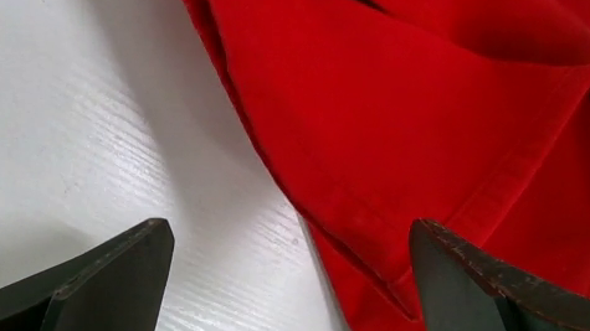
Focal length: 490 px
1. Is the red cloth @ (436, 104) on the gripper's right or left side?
right
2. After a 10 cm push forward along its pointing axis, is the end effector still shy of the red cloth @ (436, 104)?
no
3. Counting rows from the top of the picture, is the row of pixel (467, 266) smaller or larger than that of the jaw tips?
larger
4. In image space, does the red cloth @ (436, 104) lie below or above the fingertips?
above
